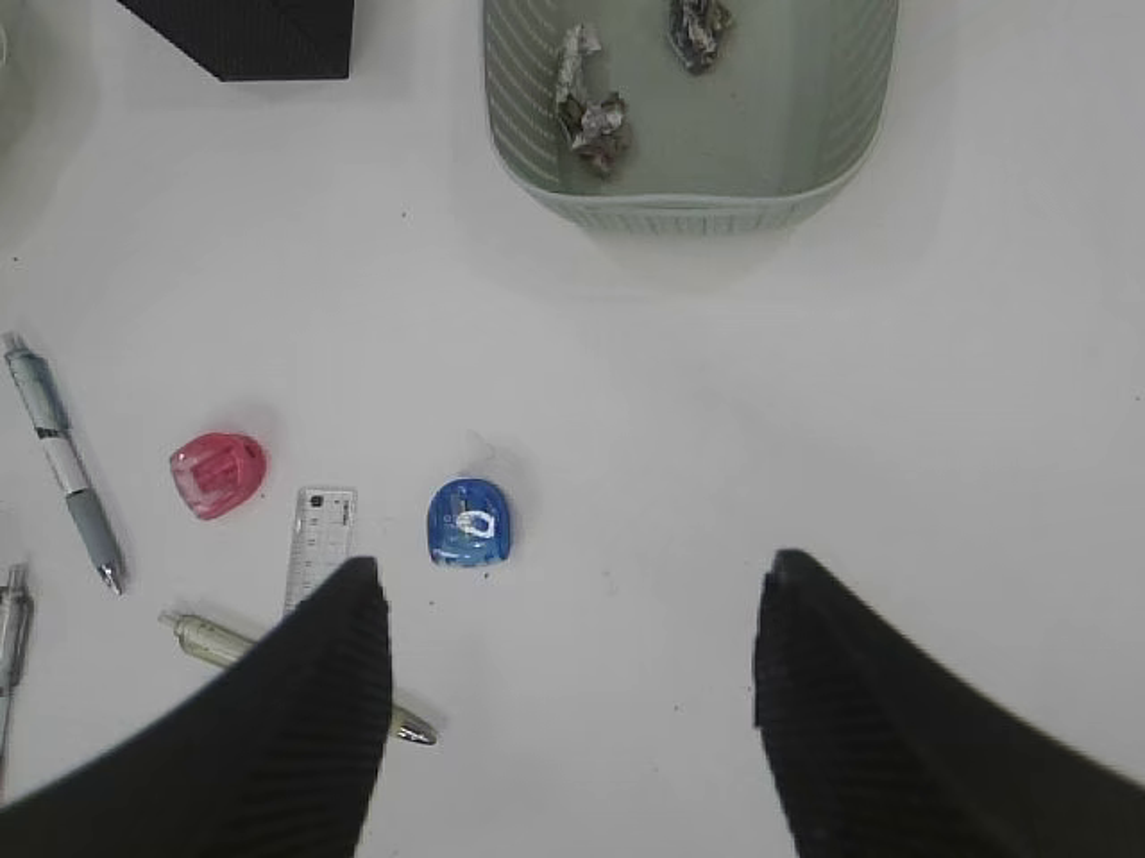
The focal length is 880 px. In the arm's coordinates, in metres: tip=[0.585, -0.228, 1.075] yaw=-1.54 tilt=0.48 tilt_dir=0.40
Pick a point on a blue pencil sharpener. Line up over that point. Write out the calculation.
Blue pencil sharpener: at (467, 526)
Spot straight below the gripper: (670, 461)
Offset right in the picture ≈ -0.092 m
Offset up in the picture ≈ -0.029 m
Picture right, in the arm's axes = (cos(yaw), sin(yaw)) = (cos(-1.54), sin(-1.54)) = (0.031, -1.000)
Picture up, in the arm's axes = (-sin(yaw), cos(yaw)) = (1.000, 0.031)
Move = offset right × picture right + offset up × picture up = -0.092 × (0.031, -1.000) + (-0.029) × (1.000, 0.031) = (-0.032, 0.091) m
Target = tip + move = (0.585, -0.228) + (-0.032, 0.091) = (0.553, -0.137) m
Distance to move = √((-0.032)² + 0.091²) = 0.096 m
Lined up already (within 0.02 m)? 0.096 ≥ 0.02, so no
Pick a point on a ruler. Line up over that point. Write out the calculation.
Ruler: at (324, 513)
Spot straight below the gripper: (670, 461)
Offset right in the picture ≈ -0.169 m
Offset up in the picture ≈ -0.026 m
Picture right, in the arm's axes = (cos(yaw), sin(yaw)) = (cos(-1.54), sin(-1.54)) = (0.031, -1.000)
Picture up, in the arm's axes = (-sin(yaw), cos(yaw)) = (1.000, 0.031)
Move = offset right × picture right + offset up × picture up = -0.169 × (0.031, -1.000) + (-0.026) × (1.000, 0.031) = (-0.031, 0.168) m
Target = tip + move = (0.585, -0.228) + (-0.031, 0.168) = (0.554, -0.060) m
Distance to move = √((-0.031)² + 0.168²) = 0.171 m
Lined up already (within 0.02 m)? 0.171 ≥ 0.02, so no
